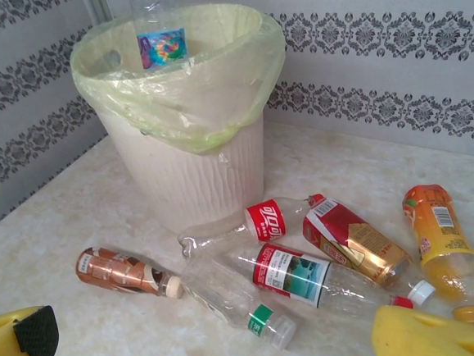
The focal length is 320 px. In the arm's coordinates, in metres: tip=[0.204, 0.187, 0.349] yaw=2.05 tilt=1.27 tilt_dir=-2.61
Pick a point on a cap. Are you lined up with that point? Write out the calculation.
Cap: pixel (423, 289)
Going straight down, the gripper lands: below the image
Offset right in the image ≈ 0.203 m
Offset up in the image ≈ 0.161 m
Image right, in the arm's axes = (cos(yaw), sin(yaw)) = (cos(2.05), sin(2.05)) = (-0.461, 0.887)
Image up, in the arm's axes = (-sin(yaw), cos(yaw)) = (-0.887, -0.461)
Move = offset right × image right + offset up × image up = 0.203 × (-0.461, 0.887) + 0.161 × (-0.887, -0.461) = (-0.236, 0.106) m
New position = tip + move = (0.204, 0.187) + (-0.236, 0.106) = (-0.032, 0.293) m
Distance to move = √((-0.236)² + 0.106²) = 0.259 m
Lined up (within 0.02 m)? 0.259 ≥ 0.02, so no
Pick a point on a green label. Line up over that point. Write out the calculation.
Green label: pixel (262, 313)
Going straight down, the gripper lands: below the image
Offset right in the image ≈ 0.008 m
Offset up in the image ≈ 0.149 m
Image right, in the arm's axes = (cos(yaw), sin(yaw)) = (cos(2.05), sin(2.05)) = (-0.461, 0.887)
Image up, in the arm's axes = (-sin(yaw), cos(yaw)) = (-0.887, -0.461)
Move = offset right × image right + offset up × image up = 0.008 × (-0.461, 0.887) + 0.149 × (-0.887, -0.461) = (-0.136, -0.062) m
New position = tip + move = (0.204, 0.187) + (-0.136, -0.062) = (0.068, 0.125) m
Distance to move = √((-0.136)² + (-0.062)²) = 0.149 m
Lined up to begin with (within 0.02 m)? 0.149 ≥ 0.02, so no
